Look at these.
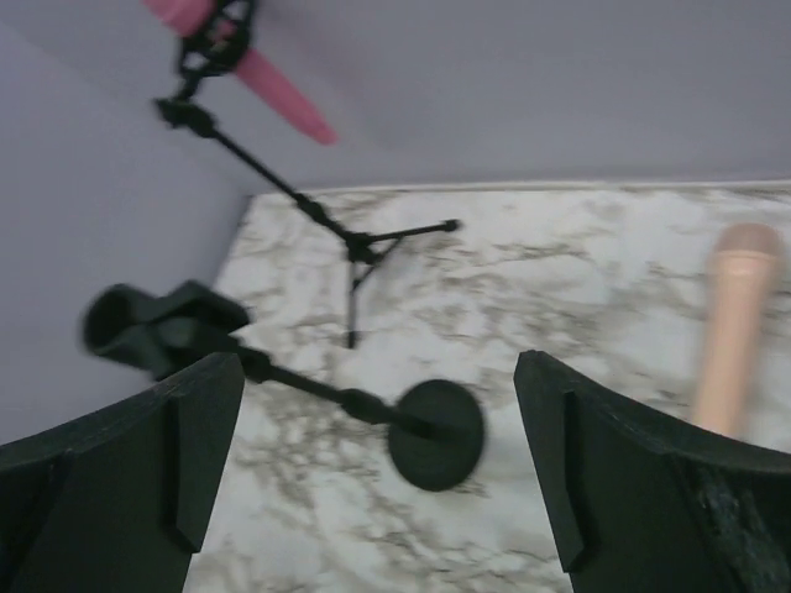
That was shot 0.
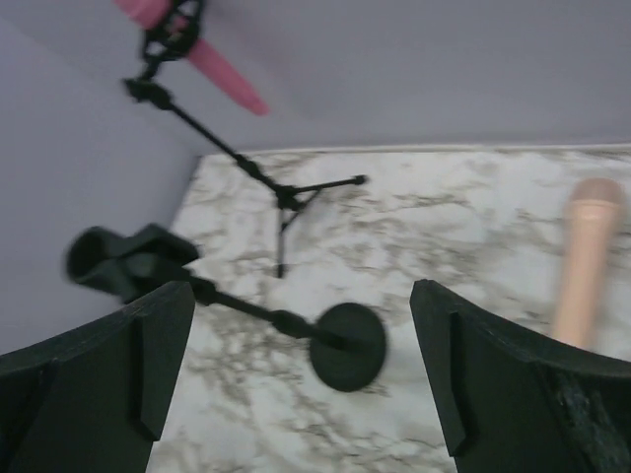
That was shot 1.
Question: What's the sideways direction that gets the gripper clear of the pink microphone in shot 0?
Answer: right

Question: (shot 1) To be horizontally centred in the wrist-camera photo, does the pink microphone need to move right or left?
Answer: right

